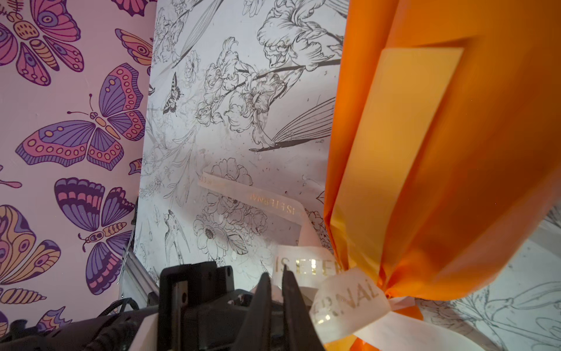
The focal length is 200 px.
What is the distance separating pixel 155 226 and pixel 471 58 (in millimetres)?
551

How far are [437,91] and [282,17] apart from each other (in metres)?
0.24

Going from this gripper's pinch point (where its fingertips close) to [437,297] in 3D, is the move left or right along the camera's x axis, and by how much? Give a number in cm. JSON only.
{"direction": "right", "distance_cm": 9.2}

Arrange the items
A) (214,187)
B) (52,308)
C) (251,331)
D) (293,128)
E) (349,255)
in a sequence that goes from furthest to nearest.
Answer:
(52,308), (214,187), (293,128), (349,255), (251,331)

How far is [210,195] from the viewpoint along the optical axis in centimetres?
33.4

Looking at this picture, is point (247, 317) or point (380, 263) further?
point (380, 263)

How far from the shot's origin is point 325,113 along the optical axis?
21.1cm

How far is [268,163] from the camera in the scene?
0.26m

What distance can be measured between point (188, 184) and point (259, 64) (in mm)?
239

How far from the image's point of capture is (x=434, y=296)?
110 millimetres

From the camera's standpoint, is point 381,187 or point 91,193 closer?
point 381,187

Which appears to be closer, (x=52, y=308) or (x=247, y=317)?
(x=247, y=317)

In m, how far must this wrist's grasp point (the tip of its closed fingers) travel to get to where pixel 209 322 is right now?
0.06

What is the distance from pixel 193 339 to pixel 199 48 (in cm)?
40.0

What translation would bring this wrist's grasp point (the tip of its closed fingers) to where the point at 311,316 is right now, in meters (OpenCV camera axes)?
(0.021, 0.022, 0.010)

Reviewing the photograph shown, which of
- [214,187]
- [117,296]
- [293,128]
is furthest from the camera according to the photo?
[117,296]

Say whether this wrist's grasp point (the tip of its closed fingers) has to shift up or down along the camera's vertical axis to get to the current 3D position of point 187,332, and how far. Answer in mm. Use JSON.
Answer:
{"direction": "down", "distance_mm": 41}

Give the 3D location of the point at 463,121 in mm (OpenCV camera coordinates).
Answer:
(62, -15, 65)

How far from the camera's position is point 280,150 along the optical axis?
246 mm

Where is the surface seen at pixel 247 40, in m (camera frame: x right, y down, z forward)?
(-0.041, -0.177, 0.287)

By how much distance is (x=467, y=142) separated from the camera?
66 mm

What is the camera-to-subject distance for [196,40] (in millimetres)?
370

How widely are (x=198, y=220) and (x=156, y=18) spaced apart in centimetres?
47.3

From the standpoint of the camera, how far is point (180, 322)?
0.409 feet

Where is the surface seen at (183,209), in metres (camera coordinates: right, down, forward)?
(-0.179, 0.070, 0.386)

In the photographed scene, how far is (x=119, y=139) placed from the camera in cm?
53.3

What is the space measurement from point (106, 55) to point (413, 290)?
69.6 cm
